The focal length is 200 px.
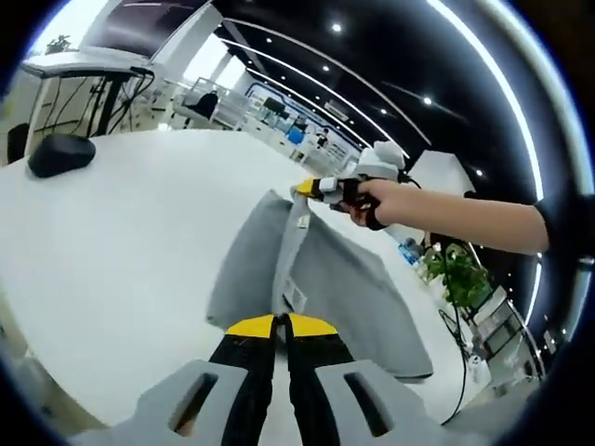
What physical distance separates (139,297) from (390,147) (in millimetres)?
358

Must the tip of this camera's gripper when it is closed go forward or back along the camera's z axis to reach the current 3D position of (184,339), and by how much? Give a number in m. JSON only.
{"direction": "back", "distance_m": 0.024}

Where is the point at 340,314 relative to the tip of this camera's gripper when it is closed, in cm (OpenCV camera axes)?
(6.8, 6.2, 10.1)

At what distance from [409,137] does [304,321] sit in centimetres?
547.9

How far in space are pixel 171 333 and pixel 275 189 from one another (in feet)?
1.353

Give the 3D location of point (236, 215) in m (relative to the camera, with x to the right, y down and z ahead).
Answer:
(-0.074, -0.014, 0.271)

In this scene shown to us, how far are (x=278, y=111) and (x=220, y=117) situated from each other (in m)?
3.565

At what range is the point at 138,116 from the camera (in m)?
2.100

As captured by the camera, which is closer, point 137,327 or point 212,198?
point 137,327

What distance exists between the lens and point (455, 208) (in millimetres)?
168

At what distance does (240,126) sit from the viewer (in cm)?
255.6

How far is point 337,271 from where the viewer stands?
31.6cm

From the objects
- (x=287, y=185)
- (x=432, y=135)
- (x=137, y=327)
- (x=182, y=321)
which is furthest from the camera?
(x=432, y=135)

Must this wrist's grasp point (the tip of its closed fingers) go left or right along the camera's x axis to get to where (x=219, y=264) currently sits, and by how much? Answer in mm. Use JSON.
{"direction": "left", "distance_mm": 64}

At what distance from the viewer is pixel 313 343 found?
0.077 m

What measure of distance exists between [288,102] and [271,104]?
65.1 cm

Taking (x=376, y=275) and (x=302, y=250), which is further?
(x=376, y=275)

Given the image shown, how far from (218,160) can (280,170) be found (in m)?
0.323

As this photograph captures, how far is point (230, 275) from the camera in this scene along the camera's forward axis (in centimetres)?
17.4

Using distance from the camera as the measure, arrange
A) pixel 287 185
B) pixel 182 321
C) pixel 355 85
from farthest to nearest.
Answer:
pixel 355 85, pixel 287 185, pixel 182 321

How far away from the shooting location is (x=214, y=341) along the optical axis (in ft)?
0.372

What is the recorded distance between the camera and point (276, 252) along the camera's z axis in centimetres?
25.2

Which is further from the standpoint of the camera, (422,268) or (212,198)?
(422,268)

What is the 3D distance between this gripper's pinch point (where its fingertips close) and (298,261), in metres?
0.146

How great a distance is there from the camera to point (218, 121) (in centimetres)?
240.1

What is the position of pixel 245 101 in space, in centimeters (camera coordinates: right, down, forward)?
(-62.0, -177.2, 237.7)

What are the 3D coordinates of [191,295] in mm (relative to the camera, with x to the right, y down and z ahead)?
(-75, 54, 133)
